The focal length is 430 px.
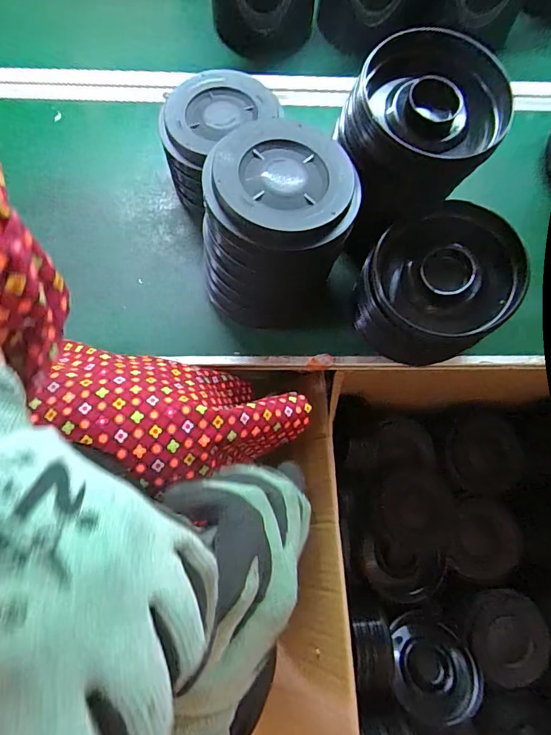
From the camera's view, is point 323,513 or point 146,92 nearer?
point 323,513

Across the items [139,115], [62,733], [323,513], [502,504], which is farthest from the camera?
[502,504]

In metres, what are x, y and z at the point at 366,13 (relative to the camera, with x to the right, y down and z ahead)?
(0.118, -0.461, 0.560)

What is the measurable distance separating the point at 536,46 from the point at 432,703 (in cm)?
87.9

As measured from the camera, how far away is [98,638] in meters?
0.10

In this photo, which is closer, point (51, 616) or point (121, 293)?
point (51, 616)

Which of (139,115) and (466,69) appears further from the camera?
(139,115)

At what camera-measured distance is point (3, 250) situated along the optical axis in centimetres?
16.8

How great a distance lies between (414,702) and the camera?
52.8cm

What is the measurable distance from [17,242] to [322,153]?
0.840 ft

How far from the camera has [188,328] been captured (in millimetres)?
443

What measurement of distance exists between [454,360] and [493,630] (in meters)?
0.42

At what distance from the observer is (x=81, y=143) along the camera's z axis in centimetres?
51.5

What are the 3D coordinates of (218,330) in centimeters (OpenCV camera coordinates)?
(-5.8, -3.8, 44.2)

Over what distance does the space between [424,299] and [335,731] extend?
39.8cm

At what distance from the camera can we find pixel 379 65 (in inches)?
14.32

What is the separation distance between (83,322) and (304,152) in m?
0.27

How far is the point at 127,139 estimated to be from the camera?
0.52 meters

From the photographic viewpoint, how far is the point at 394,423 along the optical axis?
665 millimetres

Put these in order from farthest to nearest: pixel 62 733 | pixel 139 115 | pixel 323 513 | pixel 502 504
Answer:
1. pixel 502 504
2. pixel 139 115
3. pixel 323 513
4. pixel 62 733

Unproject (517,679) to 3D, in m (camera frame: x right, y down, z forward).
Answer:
(0.327, 0.421, 0.582)

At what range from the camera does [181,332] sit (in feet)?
1.45

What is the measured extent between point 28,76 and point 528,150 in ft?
2.05
